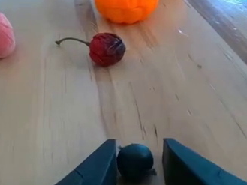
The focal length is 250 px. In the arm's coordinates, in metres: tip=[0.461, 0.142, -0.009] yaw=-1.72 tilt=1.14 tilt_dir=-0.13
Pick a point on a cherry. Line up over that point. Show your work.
Cherry: at (105, 49)
Spot straight below the gripper: (141, 150)
Gap right in the image ~ -0.018 m
Gap up in the image ~ 0.072 m
Image right, in the arm's axes = (cos(yaw), sin(yaw)) = (cos(-1.72), sin(-1.72)) = (-0.149, -0.989)
Image up, in the arm's axes = (-sin(yaw), cos(yaw)) = (0.989, -0.149)
Move = gap right * image right + gap up * image up = -0.018 * (-0.149, -0.989) + 0.072 * (0.989, -0.149) = (0.074, 0.007) m
Target = tip + move = (0.461, 0.142) + (0.074, 0.007) = (0.535, 0.149) m
Distance to move = sqrt(0.074**2 + 0.007**2) = 0.074 m
Lined up to begin with (within 0.02 m)? 0.074 >= 0.02, so no
